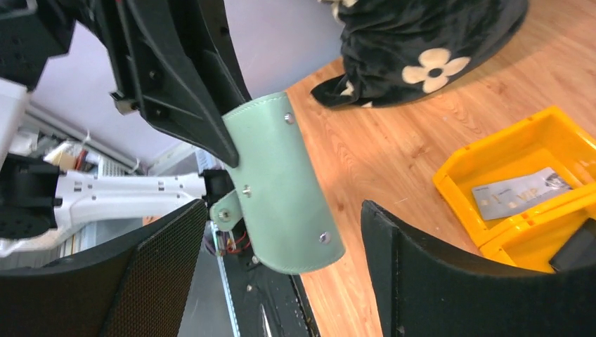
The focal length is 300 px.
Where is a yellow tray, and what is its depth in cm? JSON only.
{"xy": [545, 142], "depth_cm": 44.0}
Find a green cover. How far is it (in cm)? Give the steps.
Location: (288, 219)
Endpoints: (244, 104), (307, 271)
Span in pixels = sqrt((307 - 244)**2 + (271 - 104)**2) = 178 px
Real span ~ 10.3 cm
Distance = focal length * real span / span in pixels = 300 * 10.3 / 178 = 17.4 cm
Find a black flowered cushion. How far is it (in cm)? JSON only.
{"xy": [417, 41], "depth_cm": 47.7}
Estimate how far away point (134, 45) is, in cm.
18.2
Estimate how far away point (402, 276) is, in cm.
9.3
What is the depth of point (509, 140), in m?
0.424
